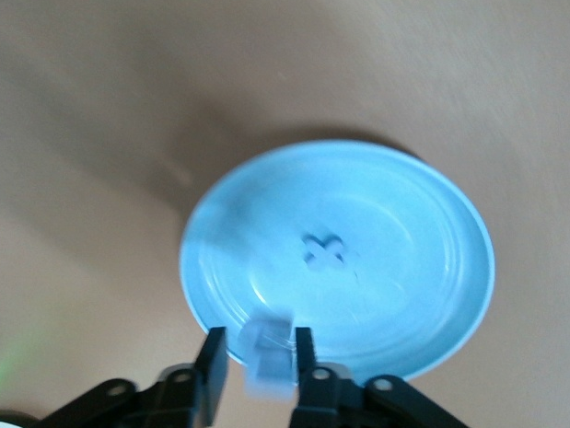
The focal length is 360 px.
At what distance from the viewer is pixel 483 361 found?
27.5 cm

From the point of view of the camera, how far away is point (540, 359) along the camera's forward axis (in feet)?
0.881

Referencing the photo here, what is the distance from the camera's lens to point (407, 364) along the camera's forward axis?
0.257 meters

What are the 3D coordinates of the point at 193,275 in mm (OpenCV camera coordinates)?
(-62, 42, 243)

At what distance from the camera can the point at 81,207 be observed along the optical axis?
247 millimetres

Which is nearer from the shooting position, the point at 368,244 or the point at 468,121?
the point at 468,121

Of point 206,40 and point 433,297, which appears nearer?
point 206,40

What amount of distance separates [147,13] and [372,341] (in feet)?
0.847

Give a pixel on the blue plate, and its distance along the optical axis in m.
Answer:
(447, 225), 0.215 m

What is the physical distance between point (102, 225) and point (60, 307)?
10.3 centimetres

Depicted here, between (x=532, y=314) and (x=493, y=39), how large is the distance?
189mm

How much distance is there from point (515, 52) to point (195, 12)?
0.539 ft

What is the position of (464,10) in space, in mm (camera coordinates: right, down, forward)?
(87, -99, 173)

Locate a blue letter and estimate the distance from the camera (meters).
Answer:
(265,349), 0.143 meters

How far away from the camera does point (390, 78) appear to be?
0.625 feet

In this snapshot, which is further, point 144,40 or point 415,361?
point 415,361

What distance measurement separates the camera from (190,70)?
19.9 cm

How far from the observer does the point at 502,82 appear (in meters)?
0.186

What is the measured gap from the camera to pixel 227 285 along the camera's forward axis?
253 millimetres
